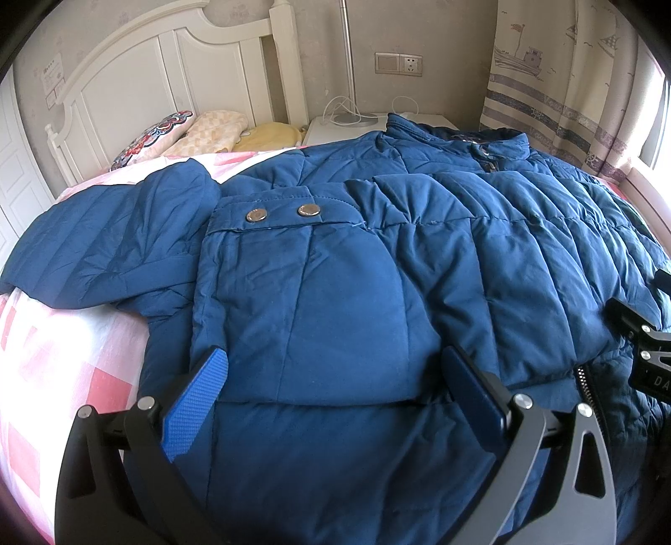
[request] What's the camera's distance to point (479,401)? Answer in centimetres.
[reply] 7.5 centimetres
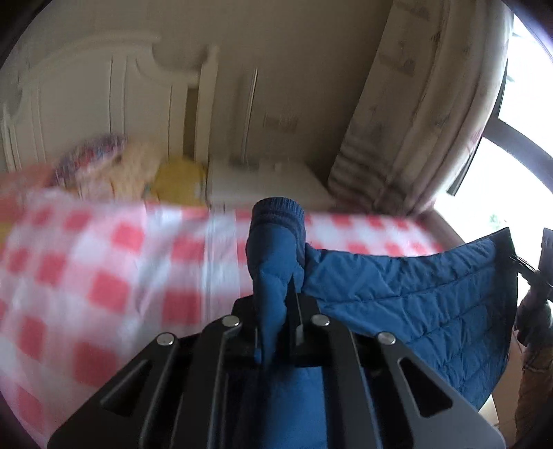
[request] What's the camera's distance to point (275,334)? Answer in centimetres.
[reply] 8.2 centimetres
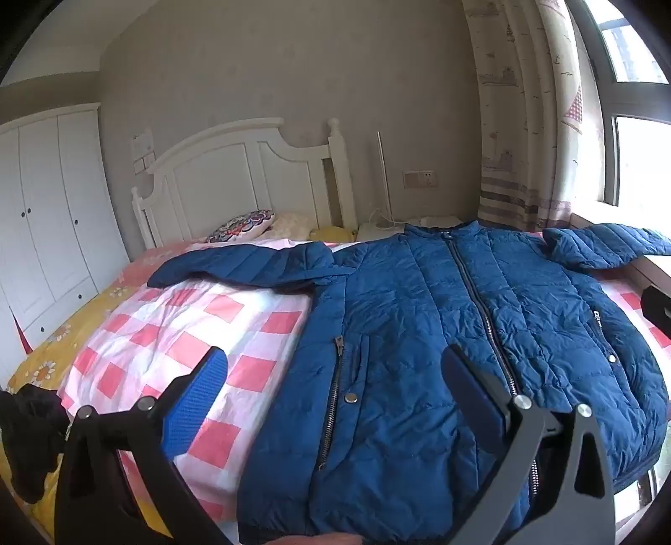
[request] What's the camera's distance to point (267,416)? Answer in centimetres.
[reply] 25.2 centimetres
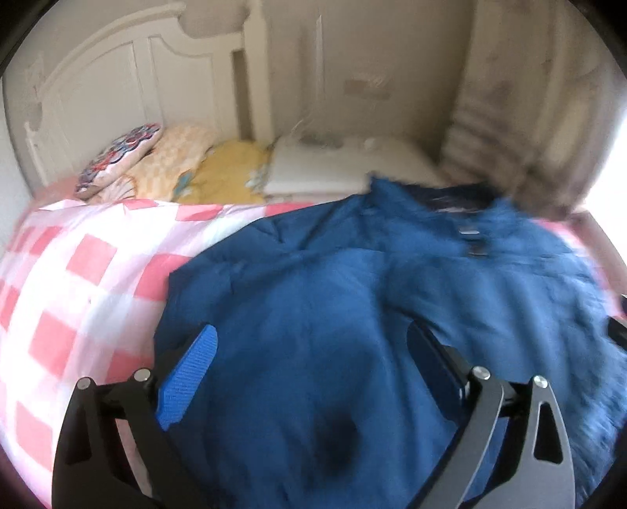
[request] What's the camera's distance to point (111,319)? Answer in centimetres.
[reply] 16.5 centimetres
